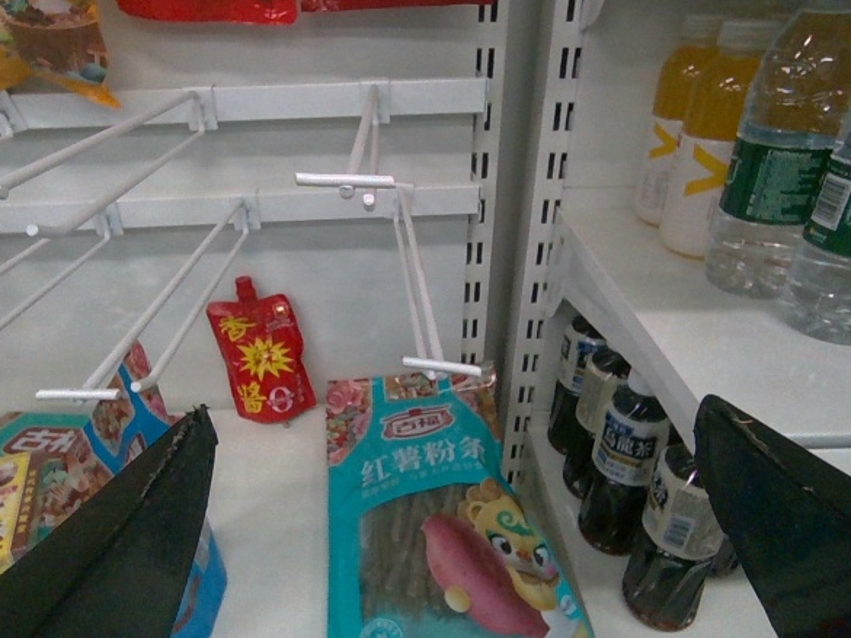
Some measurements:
I want to know how far the teal noodle packet @ (438, 557) is from the camera. Report lengths in cm. 46.6
Should the arm shift up or down, in the image from its camera, to be aimed at the teal noodle packet @ (438, 557)? down
